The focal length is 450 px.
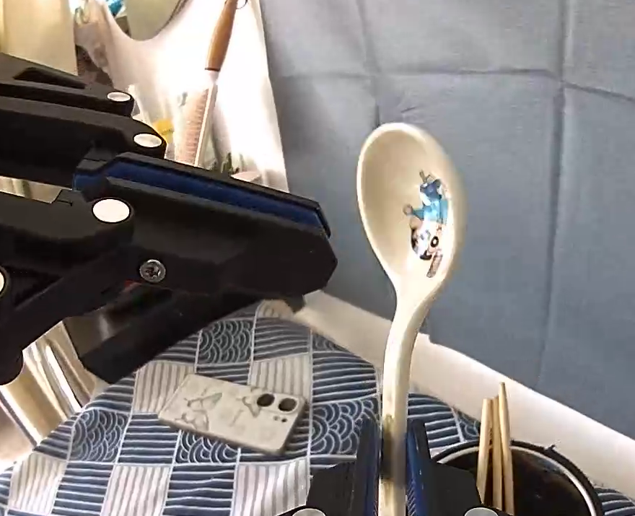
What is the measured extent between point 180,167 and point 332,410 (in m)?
0.397

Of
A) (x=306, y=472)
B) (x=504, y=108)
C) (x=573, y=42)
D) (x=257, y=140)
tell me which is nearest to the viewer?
(x=573, y=42)

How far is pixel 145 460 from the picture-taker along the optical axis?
41.7 centimetres

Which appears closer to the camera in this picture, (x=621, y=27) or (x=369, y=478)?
(x=369, y=478)

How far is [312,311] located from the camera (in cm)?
67.1

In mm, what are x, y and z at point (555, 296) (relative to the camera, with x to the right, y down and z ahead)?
(207, 30, 347)

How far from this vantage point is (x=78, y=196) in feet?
0.266

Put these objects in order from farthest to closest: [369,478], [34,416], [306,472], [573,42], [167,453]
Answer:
[34,416] → [167,453] → [306,472] → [573,42] → [369,478]

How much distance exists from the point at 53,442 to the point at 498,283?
536 mm

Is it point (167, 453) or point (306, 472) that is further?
point (167, 453)

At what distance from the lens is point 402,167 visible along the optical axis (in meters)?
0.117

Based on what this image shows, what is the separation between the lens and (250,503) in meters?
0.358

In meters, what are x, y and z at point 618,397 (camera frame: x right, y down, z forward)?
(0.275, 0.122, 0.326)

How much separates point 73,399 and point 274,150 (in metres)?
0.532

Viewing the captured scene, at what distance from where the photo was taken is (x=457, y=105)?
35.4cm

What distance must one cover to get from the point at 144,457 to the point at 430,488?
0.431 m

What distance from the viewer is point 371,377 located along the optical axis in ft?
1.568

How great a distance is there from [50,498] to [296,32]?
1.942 ft

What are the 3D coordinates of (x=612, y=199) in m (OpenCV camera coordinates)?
(0.213, -0.051, 0.273)

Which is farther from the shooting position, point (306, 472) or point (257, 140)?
point (257, 140)

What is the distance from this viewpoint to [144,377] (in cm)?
51.4

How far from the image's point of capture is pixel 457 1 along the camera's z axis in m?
0.310

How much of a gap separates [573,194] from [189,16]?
634 millimetres
